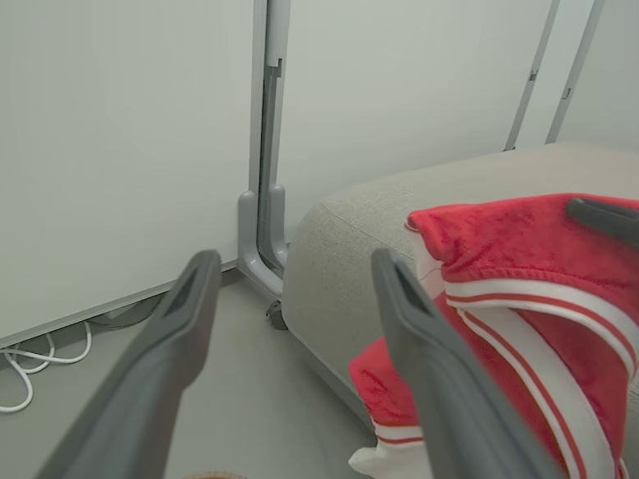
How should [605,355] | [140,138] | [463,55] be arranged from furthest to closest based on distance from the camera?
[463,55] → [140,138] → [605,355]

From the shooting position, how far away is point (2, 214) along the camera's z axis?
559mm

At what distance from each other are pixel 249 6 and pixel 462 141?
2.892 ft

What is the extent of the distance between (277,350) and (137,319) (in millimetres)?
294

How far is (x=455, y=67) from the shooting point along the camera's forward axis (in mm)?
1117

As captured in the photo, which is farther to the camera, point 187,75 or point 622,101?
point 622,101

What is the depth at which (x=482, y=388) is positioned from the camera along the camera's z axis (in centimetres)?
6.3

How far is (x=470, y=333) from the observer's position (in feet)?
0.736

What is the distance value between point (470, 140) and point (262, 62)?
0.876 m

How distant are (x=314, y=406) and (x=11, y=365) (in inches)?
20.96

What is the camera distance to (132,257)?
72.8cm

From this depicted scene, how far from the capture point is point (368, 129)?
3.292ft

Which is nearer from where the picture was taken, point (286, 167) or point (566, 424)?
point (566, 424)

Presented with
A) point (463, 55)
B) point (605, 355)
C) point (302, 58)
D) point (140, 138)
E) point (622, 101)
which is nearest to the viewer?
point (605, 355)

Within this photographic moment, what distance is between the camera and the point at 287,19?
72.4cm

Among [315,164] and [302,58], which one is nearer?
[302,58]

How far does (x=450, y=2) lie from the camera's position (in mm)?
980

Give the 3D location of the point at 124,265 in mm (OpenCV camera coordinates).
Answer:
(-356, 48, 725)

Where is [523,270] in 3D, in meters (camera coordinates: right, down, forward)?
(0.100, 0.015, 0.197)

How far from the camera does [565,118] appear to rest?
136.0cm

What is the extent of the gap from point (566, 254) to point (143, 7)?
63.1 cm

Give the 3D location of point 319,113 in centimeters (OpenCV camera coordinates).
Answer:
(0.2, -27.6, 87.7)

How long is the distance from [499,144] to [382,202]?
3.760 ft
